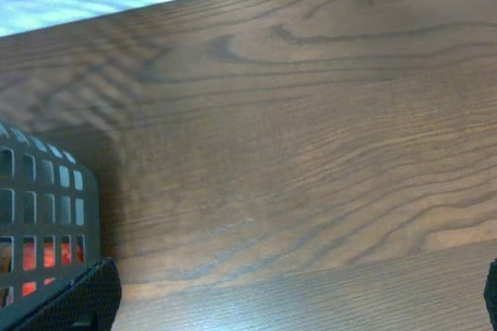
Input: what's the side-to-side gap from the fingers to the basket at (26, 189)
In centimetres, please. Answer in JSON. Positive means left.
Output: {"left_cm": 22.3}
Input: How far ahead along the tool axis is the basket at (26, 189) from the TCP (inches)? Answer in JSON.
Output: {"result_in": 6.9}
